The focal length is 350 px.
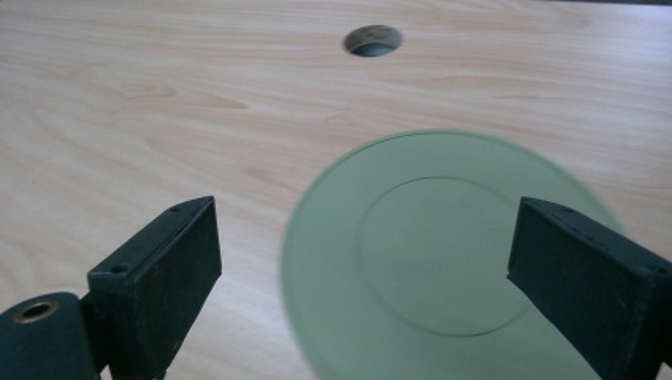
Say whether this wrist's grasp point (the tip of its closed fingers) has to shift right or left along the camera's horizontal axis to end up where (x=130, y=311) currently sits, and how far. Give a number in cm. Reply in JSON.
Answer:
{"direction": "left", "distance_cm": 4.4}

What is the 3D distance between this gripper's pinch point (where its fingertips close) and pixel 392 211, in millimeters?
69

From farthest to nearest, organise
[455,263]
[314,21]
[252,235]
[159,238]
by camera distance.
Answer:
[314,21] > [252,235] > [455,263] > [159,238]

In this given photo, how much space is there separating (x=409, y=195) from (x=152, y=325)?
0.464 feet

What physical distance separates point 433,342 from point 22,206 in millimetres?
264

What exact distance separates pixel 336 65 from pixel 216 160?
0.395 feet

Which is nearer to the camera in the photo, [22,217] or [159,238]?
[159,238]

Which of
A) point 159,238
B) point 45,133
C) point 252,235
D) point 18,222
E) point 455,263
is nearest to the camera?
point 159,238

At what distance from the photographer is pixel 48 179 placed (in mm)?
237

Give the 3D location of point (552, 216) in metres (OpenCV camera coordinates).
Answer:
(0.052, 0.006, 0.082)

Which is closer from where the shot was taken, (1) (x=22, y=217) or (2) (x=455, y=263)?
(2) (x=455, y=263)

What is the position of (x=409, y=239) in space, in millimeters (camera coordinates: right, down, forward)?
(36, 24, 167)

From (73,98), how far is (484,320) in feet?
1.151

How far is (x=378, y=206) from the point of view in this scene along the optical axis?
0.181 m

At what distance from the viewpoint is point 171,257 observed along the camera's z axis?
0.231 ft

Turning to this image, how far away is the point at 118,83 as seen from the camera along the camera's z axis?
30.1cm

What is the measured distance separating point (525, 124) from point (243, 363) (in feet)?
0.666

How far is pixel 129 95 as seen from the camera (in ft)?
0.939

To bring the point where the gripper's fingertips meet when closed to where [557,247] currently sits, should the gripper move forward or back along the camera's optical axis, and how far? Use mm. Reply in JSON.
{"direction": "back", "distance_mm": 33}

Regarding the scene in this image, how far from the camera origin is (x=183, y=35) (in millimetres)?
337

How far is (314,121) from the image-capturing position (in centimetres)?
23.6

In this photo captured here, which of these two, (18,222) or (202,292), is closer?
(202,292)

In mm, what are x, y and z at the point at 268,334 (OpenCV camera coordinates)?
(-30, 65, 155)

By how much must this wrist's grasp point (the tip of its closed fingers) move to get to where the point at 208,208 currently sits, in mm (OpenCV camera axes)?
(-41, -2, -25)

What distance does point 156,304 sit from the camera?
0.214 ft

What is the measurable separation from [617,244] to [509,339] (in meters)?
0.083

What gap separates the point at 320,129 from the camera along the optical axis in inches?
9.08
